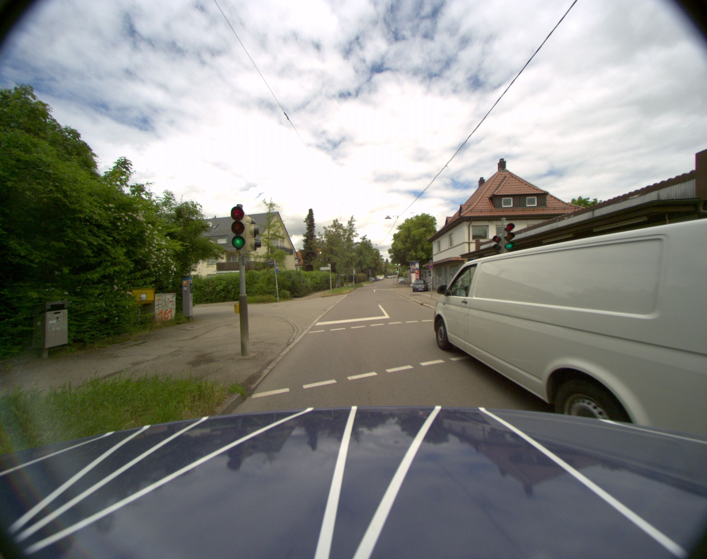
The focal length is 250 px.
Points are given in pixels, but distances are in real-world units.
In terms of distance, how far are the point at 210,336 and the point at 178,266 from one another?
11.6 ft

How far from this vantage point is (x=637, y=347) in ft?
5.43

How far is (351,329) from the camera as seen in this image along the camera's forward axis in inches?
360

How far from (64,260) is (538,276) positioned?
27.1ft

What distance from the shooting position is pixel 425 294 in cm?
2778

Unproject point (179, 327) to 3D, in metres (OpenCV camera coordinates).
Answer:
(-6.46, 1.67, 9.15)

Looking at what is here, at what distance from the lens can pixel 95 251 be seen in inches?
209

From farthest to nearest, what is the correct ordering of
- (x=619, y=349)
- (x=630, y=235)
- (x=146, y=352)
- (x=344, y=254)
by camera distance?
1. (x=344, y=254)
2. (x=630, y=235)
3. (x=146, y=352)
4. (x=619, y=349)

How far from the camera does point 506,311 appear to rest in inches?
122

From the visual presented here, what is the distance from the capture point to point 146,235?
688cm

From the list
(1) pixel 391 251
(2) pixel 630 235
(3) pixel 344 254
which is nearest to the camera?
(2) pixel 630 235

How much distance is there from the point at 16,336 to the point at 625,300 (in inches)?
363

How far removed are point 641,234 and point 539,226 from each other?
1628 centimetres

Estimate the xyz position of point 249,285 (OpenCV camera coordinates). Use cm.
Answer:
(-932, 29, 2206)

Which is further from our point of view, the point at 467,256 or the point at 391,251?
the point at 391,251

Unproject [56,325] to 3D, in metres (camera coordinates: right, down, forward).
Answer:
(-5.70, 0.82, 4.75)

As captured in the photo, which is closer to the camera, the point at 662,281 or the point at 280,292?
the point at 662,281

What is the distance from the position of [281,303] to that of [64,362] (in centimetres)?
1600

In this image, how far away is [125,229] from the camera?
6.41 m

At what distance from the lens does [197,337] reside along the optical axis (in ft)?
25.7

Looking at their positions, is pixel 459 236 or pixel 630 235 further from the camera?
pixel 459 236

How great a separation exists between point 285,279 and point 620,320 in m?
23.3

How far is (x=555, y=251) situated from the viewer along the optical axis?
1091 centimetres
